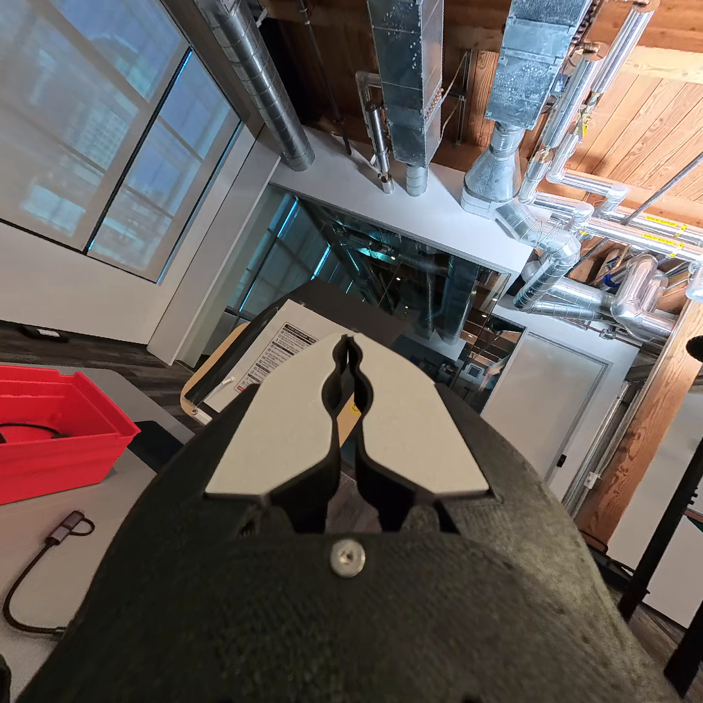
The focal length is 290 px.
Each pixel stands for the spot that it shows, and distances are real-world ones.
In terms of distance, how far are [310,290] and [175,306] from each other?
10.828 feet

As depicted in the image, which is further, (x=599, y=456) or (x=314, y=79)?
(x=599, y=456)

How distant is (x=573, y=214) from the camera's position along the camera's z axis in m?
2.277

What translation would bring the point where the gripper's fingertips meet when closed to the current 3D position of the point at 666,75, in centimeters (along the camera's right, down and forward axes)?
(167.1, -145.4, 141.6)

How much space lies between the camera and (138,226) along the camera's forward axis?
287.2 centimetres

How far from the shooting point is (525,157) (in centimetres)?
272.8

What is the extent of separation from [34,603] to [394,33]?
8.063 feet

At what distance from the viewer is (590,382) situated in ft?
11.665

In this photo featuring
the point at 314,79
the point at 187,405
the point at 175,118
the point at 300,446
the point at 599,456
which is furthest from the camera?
the point at 599,456

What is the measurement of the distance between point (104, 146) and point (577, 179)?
12.278 ft

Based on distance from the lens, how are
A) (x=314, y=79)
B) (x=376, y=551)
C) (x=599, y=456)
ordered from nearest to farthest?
(x=376, y=551)
(x=314, y=79)
(x=599, y=456)

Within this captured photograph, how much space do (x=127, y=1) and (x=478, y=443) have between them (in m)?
3.691

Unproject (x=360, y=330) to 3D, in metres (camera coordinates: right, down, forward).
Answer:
(0.020, -0.045, 0.641)

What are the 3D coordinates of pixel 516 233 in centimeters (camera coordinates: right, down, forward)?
(142.4, -101.6, 254.6)

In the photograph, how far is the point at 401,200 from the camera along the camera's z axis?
302.4 centimetres

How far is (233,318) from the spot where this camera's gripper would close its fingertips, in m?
4.707

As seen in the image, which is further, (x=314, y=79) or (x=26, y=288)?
(x=314, y=79)

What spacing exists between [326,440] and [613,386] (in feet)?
14.981

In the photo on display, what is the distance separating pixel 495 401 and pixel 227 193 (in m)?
4.142

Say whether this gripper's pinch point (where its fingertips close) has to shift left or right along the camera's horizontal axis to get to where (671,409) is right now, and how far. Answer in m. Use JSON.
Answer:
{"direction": "right", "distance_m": 2.415}

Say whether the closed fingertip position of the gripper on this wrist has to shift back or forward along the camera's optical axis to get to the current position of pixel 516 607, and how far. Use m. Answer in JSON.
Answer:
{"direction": "back", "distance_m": 0.101}

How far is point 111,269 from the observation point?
9.110 feet

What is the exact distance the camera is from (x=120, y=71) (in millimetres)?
2277

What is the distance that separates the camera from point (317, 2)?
6.842 ft

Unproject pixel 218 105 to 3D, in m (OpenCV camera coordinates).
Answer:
(-1.355, -2.500, 2.995)

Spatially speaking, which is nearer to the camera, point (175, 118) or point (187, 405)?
point (187, 405)

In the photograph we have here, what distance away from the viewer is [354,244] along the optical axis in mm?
4838
